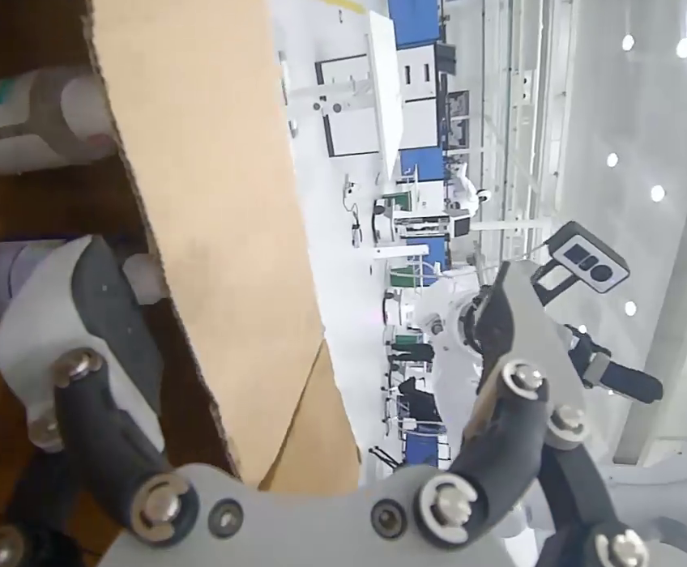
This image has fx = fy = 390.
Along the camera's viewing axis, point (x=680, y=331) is 5.87 m out.
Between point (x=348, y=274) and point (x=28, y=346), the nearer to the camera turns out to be point (x=28, y=346).
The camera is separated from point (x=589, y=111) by 5.72 m.
